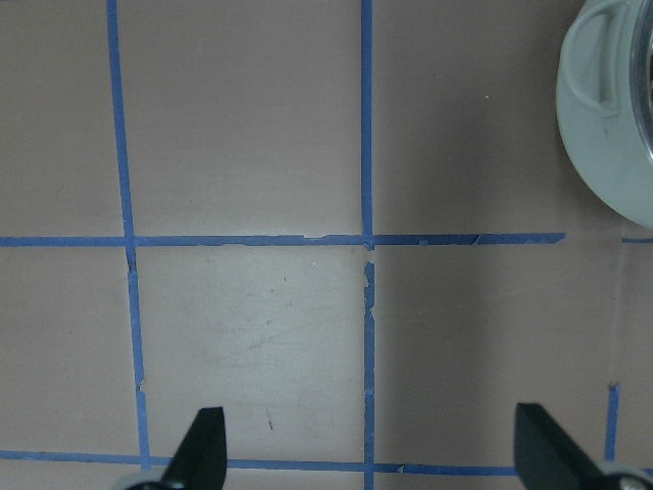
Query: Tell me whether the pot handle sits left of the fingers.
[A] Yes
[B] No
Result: B
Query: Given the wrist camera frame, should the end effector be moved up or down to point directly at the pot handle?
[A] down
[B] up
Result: B
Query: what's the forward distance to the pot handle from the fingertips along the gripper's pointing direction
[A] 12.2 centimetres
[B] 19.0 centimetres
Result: B
